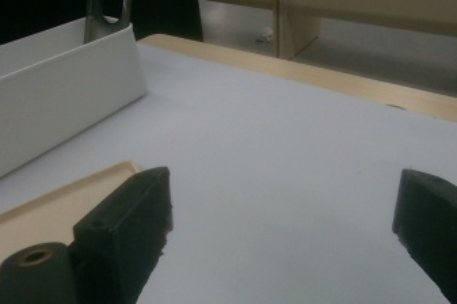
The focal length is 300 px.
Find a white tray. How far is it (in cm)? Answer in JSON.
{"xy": [52, 83], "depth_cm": 31.5}
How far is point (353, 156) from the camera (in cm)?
30.9
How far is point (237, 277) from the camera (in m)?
0.222
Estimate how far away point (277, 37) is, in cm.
182.6
